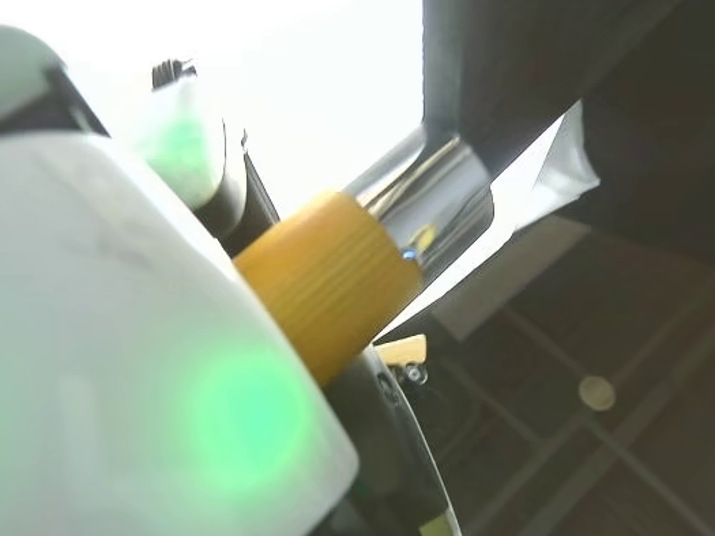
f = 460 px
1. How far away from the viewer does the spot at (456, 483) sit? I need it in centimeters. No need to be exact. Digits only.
187
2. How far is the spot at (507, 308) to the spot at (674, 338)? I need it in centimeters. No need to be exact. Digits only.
74
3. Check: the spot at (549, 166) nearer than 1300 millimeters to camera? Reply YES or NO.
YES
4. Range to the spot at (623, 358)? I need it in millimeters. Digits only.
1945
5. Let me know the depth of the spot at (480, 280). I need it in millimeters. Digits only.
2050
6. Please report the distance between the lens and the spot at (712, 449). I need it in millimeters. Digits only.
1802
